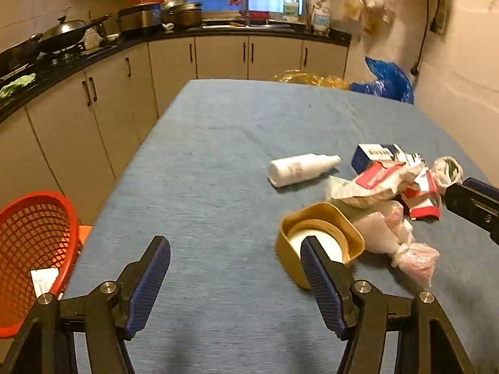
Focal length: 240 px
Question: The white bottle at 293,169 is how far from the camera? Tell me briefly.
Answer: The camera is separated from the white bottle at 293,169 by 25.2 cm.

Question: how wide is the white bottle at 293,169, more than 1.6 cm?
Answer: yes

